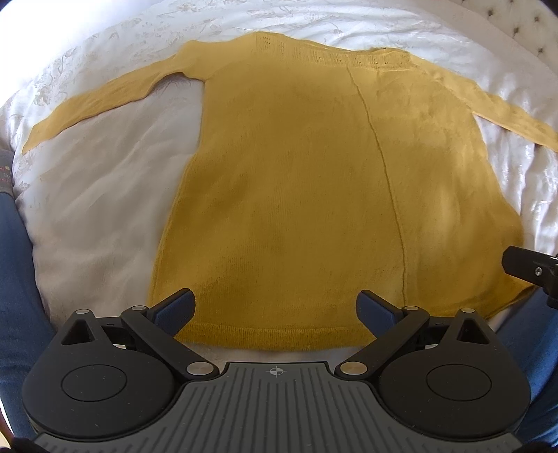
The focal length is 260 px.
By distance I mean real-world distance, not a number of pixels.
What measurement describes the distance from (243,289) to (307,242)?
6.4 cm

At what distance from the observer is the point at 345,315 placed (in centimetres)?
18.6

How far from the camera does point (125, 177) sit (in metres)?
0.240

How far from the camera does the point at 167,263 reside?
0.204 m

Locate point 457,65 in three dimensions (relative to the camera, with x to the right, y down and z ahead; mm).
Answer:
(405, -375, 382)

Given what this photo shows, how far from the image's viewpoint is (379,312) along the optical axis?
10.9 centimetres

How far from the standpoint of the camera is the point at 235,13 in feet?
1.379

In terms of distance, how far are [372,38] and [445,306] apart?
49.9cm

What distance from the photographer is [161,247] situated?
208 millimetres

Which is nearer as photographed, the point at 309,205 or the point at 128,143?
the point at 309,205

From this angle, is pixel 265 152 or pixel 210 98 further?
pixel 210 98

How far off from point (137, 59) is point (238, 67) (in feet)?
0.741

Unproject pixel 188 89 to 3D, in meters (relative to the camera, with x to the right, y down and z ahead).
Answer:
(-0.119, -0.193, 0.298)

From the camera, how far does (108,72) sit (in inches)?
13.55

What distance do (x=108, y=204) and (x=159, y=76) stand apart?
0.638ft

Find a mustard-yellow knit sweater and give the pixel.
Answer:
(296,181)

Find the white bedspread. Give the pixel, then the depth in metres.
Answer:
[104, 209], 0.226 metres

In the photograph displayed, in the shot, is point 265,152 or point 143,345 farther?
point 265,152

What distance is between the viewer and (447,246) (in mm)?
207
